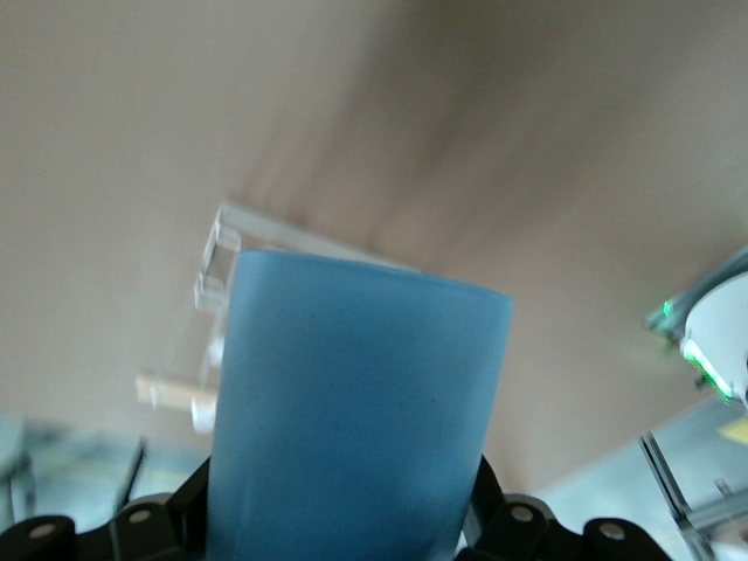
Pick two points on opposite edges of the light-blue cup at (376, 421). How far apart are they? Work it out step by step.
Physical span ≈ 6.3 cm
Edges: (218, 402), (484, 435)
Apparent span = √((484 - 218)² + (435 - 402)²) = 268 px
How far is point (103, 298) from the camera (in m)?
0.514
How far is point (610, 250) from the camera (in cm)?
48.9
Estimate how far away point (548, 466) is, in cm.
88.9
